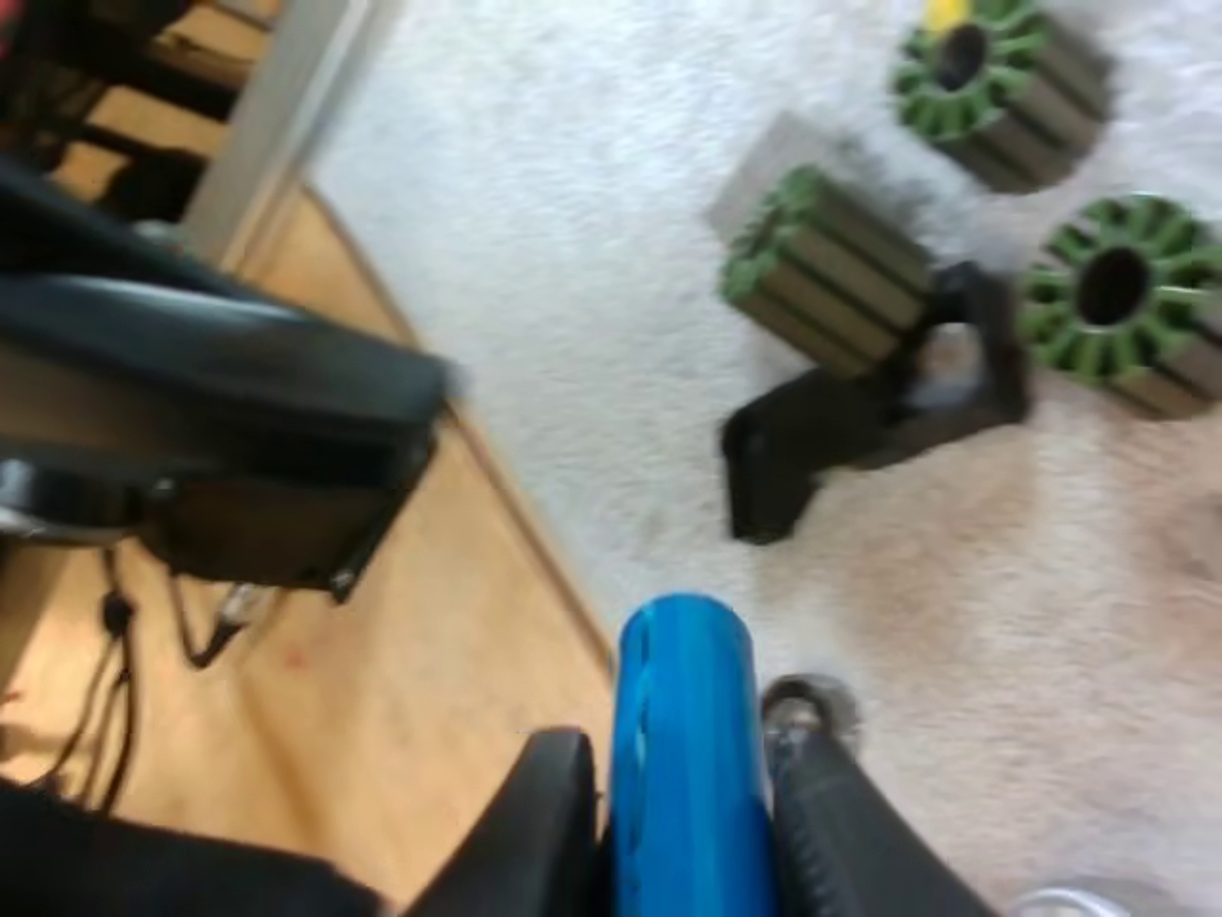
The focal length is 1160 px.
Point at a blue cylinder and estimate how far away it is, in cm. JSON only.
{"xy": [690, 812], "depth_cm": 10.6}
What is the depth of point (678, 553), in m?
0.37
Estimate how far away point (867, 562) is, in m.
0.32
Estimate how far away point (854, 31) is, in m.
0.35
